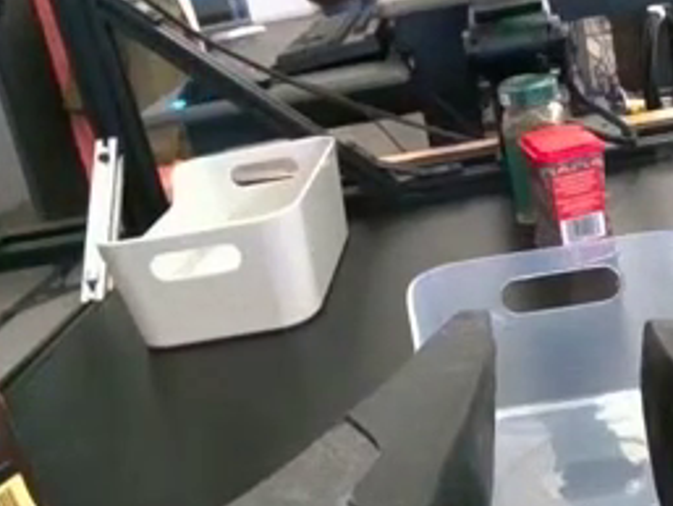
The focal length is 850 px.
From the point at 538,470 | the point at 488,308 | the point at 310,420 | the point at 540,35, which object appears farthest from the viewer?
the point at 540,35

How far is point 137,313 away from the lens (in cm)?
60.1

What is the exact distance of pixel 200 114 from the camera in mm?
887

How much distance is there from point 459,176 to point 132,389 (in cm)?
35.3

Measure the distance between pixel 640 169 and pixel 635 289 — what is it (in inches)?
13.52

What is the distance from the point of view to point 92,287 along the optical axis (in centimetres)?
73.4

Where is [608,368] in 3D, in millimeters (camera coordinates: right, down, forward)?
(133, 56, 404)

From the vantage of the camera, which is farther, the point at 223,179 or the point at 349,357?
the point at 223,179

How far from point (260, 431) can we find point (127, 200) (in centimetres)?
36.0

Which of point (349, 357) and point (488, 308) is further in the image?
point (349, 357)

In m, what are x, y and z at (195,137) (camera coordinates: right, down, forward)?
(-0.138, -0.118, 0.897)

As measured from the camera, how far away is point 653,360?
9.5 cm

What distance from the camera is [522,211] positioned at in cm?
66.8

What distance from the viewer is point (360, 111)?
100.2cm

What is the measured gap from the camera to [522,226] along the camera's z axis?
2.146 ft

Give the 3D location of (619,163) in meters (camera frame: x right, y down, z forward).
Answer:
(0.251, -0.078, 0.725)

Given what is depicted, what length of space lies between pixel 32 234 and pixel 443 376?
929 mm

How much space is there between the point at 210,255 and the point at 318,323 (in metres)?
0.08

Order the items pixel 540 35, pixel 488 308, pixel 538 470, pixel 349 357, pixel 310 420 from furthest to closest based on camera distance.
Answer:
pixel 540 35 → pixel 349 357 → pixel 310 420 → pixel 488 308 → pixel 538 470

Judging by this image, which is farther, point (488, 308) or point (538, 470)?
point (488, 308)

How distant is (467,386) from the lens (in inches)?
3.30

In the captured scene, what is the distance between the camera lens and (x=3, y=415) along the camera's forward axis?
416 millimetres

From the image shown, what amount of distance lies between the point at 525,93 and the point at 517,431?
0.34 metres
